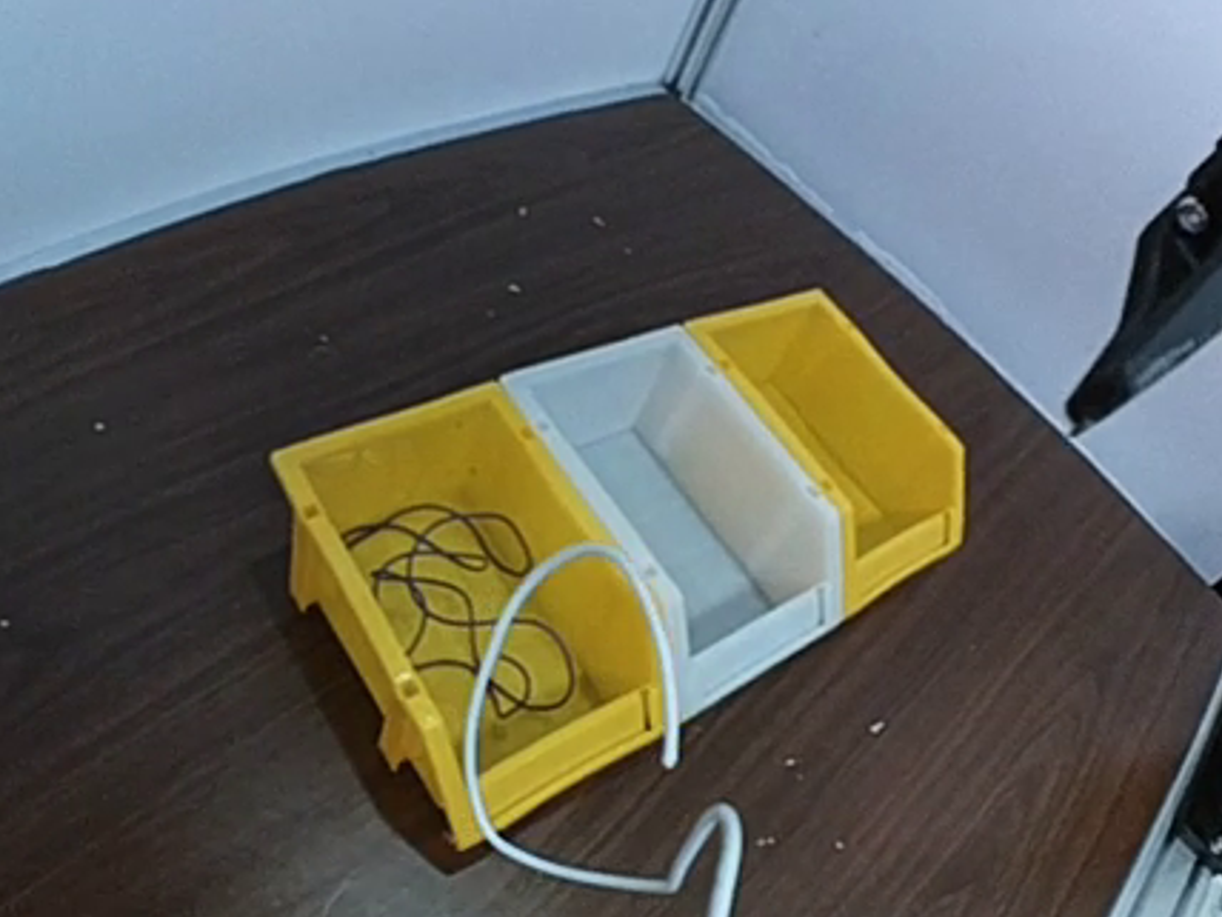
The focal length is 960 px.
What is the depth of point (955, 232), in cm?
80.3
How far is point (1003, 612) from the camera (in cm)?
61.0
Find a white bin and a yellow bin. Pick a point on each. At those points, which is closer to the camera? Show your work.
White bin: at (735, 538), depth ≈ 54.2 cm
Yellow bin: at (855, 424), depth ≈ 60.8 cm
Comparison: 54.2 < 60.8
Closer to the camera: white bin
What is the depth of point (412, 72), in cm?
64.1
